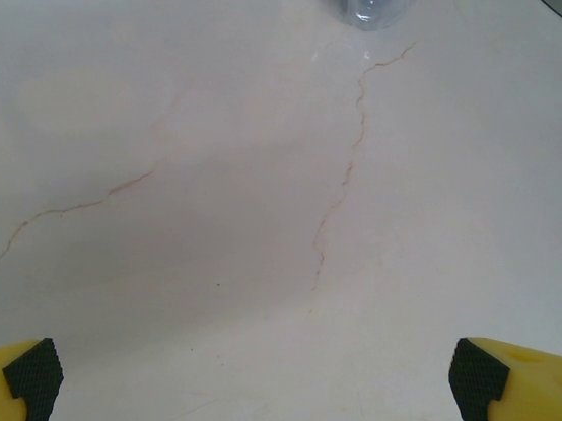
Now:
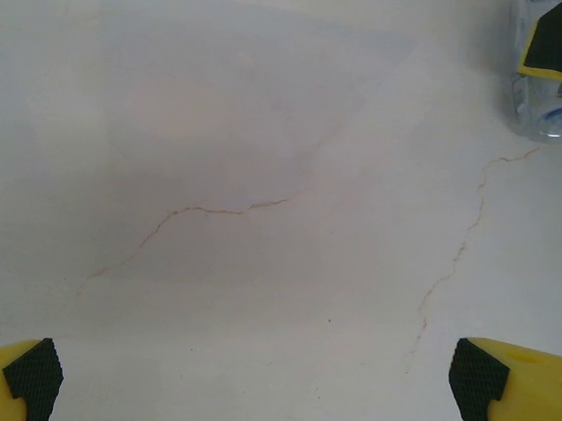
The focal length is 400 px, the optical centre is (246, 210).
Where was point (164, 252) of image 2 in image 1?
[22, 268]
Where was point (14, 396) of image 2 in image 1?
on the gripper
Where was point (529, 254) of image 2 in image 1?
[420, 155]
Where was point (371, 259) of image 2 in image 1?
[253, 208]
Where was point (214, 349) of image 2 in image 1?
[99, 351]
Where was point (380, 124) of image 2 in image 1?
[239, 63]
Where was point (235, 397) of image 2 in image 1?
[132, 391]
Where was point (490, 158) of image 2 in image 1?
[365, 68]
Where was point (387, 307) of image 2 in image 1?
[278, 253]
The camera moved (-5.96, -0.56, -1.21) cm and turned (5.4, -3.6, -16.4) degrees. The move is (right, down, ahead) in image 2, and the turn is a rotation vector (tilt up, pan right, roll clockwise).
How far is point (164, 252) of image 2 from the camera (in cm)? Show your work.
In image 1: (22, 268)
Lens distortion: small
Corrected for the turn = (22, 268) rotated by (-5.4, 3.6, 16.4) degrees = (39, 243)
Disparity in x = 39 - 164 = -125 px
Pixels from centre = 39 - 246 = -207 px
Depth = (focal length * move right - pixels from centre * move ahead) / disparity = (400 * (-5.96) - (-207) * (-1.21)) / (-125) = (-2384 - 250.47) / (-125) = -2634.47 / (-125) = 21.1 cm
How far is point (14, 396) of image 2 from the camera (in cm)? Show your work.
In image 1: it moves with the camera, so can't triangulate
Depth by eye: about 8.0 cm
